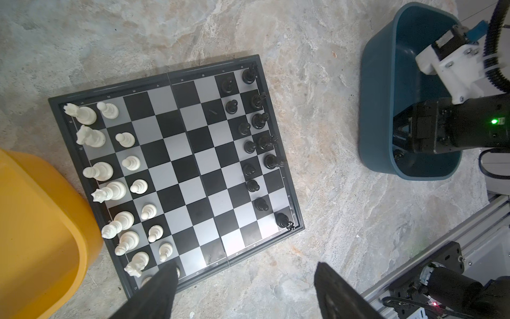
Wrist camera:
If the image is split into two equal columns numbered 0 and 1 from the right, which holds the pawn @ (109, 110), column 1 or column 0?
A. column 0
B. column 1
B. column 1
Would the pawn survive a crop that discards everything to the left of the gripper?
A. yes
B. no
B. no
